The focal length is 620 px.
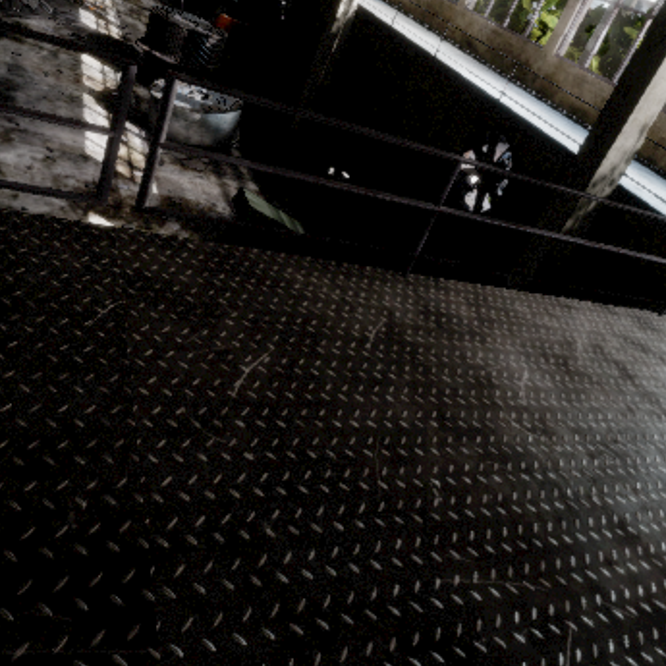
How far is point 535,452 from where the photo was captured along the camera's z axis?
2.30 m

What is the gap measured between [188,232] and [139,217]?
838 mm

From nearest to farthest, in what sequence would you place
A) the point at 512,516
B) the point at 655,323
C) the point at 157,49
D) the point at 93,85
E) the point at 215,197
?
the point at 512,516 < the point at 655,323 < the point at 215,197 < the point at 93,85 < the point at 157,49

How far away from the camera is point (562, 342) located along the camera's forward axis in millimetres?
3163

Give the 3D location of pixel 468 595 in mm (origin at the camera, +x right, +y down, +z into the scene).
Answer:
(366, 689, 1676)

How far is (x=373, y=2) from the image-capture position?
56.6 ft

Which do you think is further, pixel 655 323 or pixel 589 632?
pixel 655 323

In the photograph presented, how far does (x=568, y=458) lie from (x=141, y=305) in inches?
65.4

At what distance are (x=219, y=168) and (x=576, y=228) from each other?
335 inches

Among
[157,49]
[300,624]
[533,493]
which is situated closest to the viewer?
[300,624]

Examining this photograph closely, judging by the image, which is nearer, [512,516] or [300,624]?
[300,624]

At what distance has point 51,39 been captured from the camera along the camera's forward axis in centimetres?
197

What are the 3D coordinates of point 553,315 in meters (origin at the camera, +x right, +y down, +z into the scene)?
(1.26, -0.11, 3.41)

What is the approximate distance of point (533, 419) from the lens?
247 cm

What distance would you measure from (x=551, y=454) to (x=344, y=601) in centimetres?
113

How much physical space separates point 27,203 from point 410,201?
895 centimetres

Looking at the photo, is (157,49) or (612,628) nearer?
(612,628)

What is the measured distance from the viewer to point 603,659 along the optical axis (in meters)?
1.66

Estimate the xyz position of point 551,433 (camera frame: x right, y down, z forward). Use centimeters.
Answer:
(88, 39, 244)

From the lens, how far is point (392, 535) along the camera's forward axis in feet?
5.74

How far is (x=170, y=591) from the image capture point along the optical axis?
55.8 inches

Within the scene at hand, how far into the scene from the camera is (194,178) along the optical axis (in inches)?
510

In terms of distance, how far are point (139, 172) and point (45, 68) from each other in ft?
17.0
